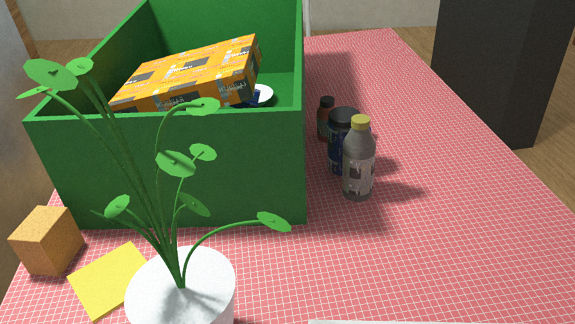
distance from the tile at (106,280) to the box at (193,78)? Tell me briefly.
~35.4 centimetres

distance from the spot at pixel (278,21) to the bottle at (359,160)? Tell me briefly.
~55.9 centimetres

distance from the spot at pixel (50,78) to the spot at pixel (231,65)? Tell me briefly.
~48.1 centimetres

distance from the spot at pixel (313,180) to the spot at pixel (509,56)? Tell me briefly.
~162.4 centimetres

distance from the spot at pixel (322,114) to the spot at pixel (475,153)? Tell me briefly.
~31.2 centimetres

Where along the depth axis is the bottle at (359,160), counting from the camera? Tell me briefly.
The bottle at (359,160) sits about 70.0 centimetres away.

What depth would a depth sensor at the camera report for the box at (193,78)? Tell me briefly.
Roughly 73.7 centimetres from the viewpoint.

Compare the depth of the tile at (106,280) and the spot at pixel (509,56); which is closer to the camera? Tell me briefly.
The tile at (106,280) sits closer.

